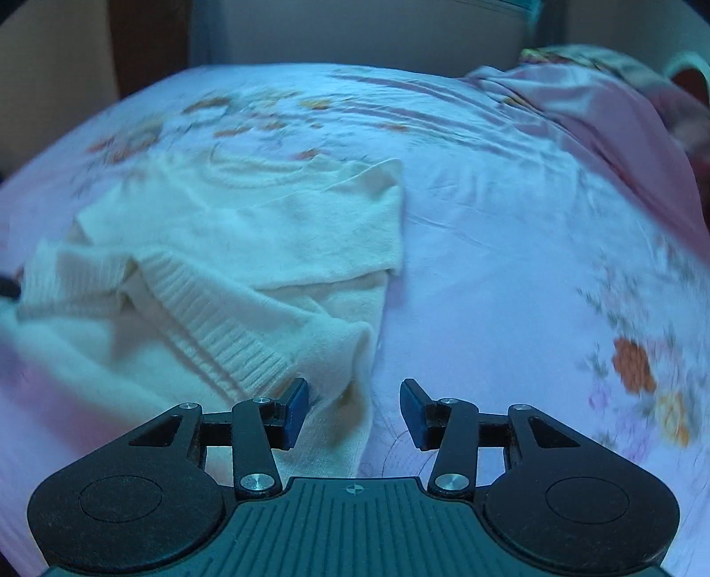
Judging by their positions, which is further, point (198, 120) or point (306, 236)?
point (198, 120)

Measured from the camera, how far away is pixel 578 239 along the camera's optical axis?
0.319 metres

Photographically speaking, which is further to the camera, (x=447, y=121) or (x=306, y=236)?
(x=447, y=121)

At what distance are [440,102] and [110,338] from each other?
2.467 ft

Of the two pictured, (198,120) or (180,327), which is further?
(198,120)

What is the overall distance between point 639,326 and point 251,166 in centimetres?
47.9

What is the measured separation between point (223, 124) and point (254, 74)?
58.3cm

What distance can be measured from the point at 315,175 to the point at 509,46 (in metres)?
1.721

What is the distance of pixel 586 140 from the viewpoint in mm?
492

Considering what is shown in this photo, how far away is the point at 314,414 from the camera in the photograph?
18.0cm

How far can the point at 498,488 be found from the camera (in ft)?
0.171

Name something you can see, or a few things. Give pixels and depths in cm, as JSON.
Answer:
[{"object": "bedsheet", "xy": [510, 266], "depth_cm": 27.6}]

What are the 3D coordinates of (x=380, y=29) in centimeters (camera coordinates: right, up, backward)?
(13.6, 146.6, -129.3)

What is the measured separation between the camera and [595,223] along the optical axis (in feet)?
1.150

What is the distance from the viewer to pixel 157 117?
22.10 inches

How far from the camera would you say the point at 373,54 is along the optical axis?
1.401 m

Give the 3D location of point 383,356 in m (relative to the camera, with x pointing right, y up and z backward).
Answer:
(0.019, -0.031, -0.209)

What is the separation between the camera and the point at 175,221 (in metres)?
0.284
